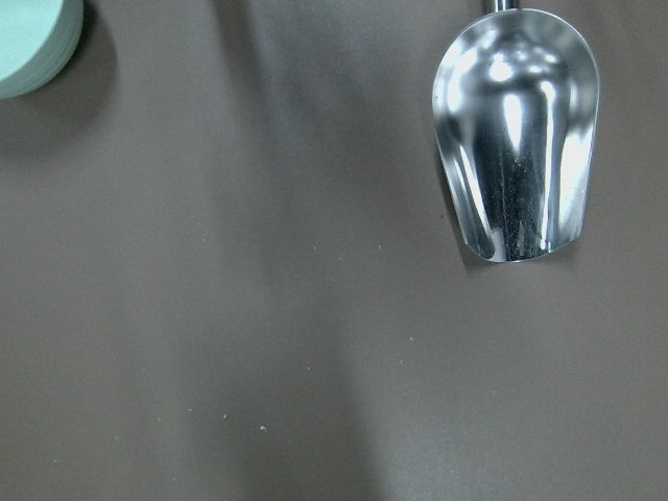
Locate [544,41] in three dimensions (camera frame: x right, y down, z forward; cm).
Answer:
(12.0, -11.9, 27.7)

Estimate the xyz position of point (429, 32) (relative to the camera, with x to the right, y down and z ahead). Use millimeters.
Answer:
(64, -147, 328)

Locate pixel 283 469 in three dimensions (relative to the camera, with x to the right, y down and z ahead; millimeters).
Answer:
(-34, 144, 316)

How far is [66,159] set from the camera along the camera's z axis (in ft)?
1.135

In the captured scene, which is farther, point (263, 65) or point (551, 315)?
point (263, 65)

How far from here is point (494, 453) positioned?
30.4 centimetres

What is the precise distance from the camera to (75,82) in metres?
0.350

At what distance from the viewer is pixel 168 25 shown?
1.137ft

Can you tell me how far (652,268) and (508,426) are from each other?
134 mm

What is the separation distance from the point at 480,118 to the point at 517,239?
0.253 feet

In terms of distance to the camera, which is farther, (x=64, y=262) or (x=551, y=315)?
(x=64, y=262)

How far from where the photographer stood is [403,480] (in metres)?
0.308

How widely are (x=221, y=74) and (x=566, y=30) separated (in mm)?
221

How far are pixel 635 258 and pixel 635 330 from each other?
4.5cm

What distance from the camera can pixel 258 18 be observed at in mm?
341

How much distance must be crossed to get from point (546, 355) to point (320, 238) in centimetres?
16.2

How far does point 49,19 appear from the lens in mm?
349

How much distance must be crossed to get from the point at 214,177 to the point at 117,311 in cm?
11.4

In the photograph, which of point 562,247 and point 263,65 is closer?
point 562,247

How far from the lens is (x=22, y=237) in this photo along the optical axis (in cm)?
34.5

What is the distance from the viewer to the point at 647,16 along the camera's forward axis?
31.4 cm
